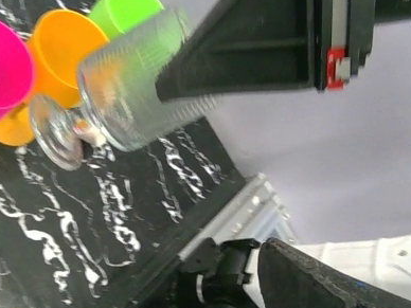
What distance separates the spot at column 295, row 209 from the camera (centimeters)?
82.8 centimeters
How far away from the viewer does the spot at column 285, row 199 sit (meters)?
0.830 meters
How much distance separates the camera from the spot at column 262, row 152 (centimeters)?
80.6 centimeters
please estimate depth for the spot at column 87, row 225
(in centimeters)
55.7 centimeters
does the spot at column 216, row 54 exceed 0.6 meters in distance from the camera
nope
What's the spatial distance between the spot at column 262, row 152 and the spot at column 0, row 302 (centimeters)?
50.0 centimeters
